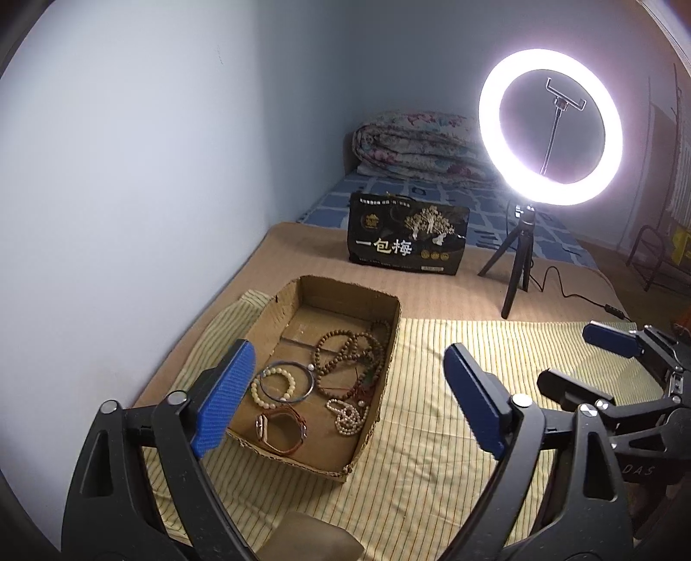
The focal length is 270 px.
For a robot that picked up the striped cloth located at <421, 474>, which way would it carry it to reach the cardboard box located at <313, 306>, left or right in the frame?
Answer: left
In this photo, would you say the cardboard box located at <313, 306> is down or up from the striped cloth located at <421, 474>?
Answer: up
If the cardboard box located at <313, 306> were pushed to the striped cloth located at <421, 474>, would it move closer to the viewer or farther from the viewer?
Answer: closer
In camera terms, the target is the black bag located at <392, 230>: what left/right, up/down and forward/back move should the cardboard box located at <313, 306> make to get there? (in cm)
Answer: right by 14.4 cm, up by 13.7 cm, forward by 7.7 cm
